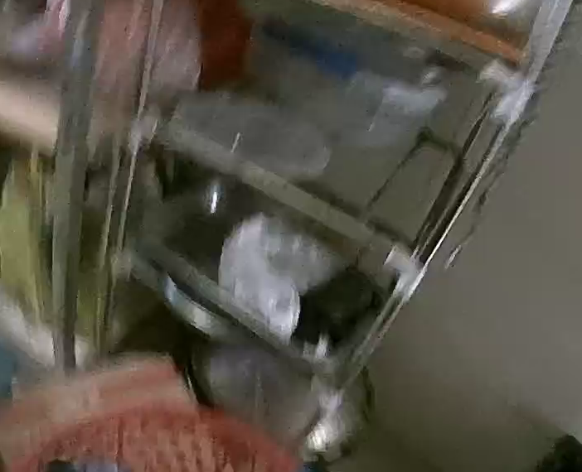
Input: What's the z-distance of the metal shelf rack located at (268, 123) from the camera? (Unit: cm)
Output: 58.6
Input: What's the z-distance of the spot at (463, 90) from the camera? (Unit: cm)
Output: 74.2
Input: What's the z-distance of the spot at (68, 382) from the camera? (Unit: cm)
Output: 49.7
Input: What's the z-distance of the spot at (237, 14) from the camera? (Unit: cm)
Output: 68.5
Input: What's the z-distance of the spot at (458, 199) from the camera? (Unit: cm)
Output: 41.0
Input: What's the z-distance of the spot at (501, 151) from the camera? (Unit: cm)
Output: 38.3
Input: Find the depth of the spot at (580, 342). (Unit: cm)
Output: 79.6
